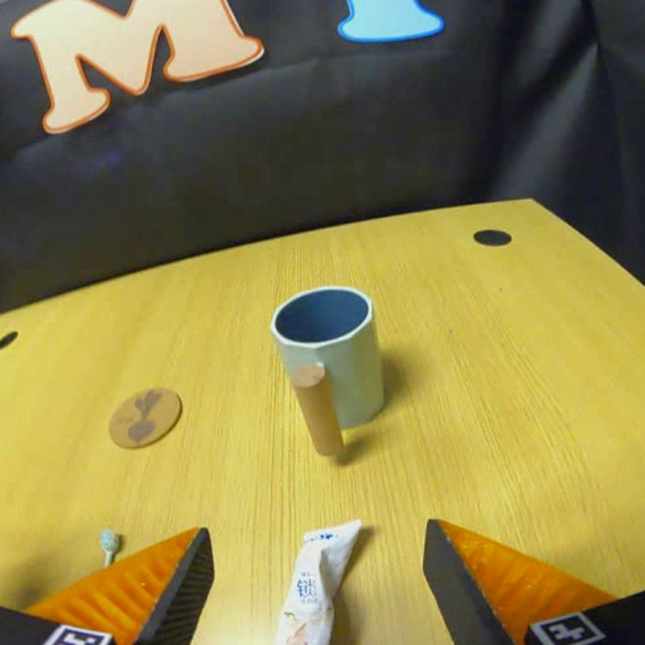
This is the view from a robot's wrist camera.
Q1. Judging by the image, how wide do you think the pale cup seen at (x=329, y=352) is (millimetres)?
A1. Measured across, the pale cup seen at (x=329, y=352) comes to 68 mm.

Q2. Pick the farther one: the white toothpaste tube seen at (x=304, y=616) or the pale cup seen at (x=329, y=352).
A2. In terms of distance to the camera, between the white toothpaste tube seen at (x=304, y=616) and the pale cup seen at (x=329, y=352) the larger belongs to the pale cup.

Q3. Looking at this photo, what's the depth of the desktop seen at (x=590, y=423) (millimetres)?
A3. The range from the camera to the desktop seen at (x=590, y=423) is 277 mm.

